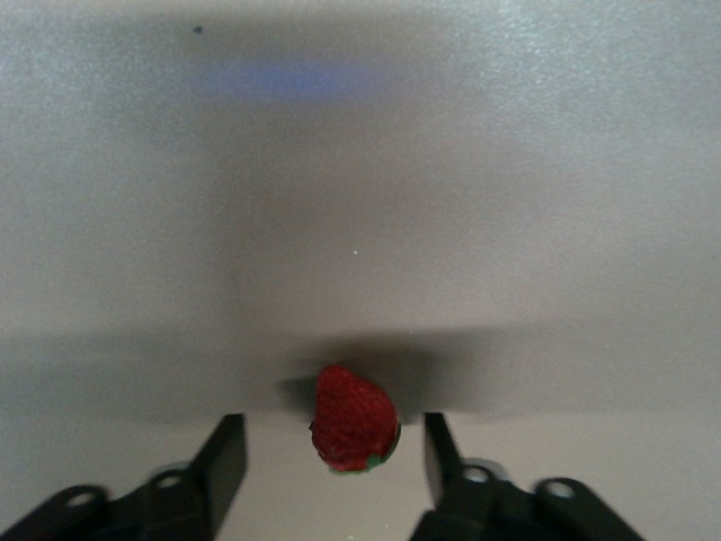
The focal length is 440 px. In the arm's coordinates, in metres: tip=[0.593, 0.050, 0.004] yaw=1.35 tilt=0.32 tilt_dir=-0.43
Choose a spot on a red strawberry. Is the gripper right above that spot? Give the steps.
Red strawberry: at (356, 427)
Spot straight below the gripper: (334, 431)
Error right in the image ≈ 0.010 m
Error up in the image ≈ 0.017 m
Image right, in the arm's axes = (cos(yaw), sin(yaw)) = (cos(1.35), sin(1.35)) = (0.219, 0.976)
Image up, in the arm's axes = (-sin(yaw), cos(yaw)) = (-0.976, 0.219)
Move = error right · image right + error up · image up = 0.010 · (0.219, 0.976) + 0.017 · (-0.976, 0.219) = (-0.014, 0.013) m
Target = tip + move = (0.593, 0.050) + (-0.014, 0.013) = (0.579, 0.063) m
Distance to move = √((-0.014)² + 0.013²) = 0.019 m
Lined up (within 0.02 m)? 0.019 < 0.02, so yes
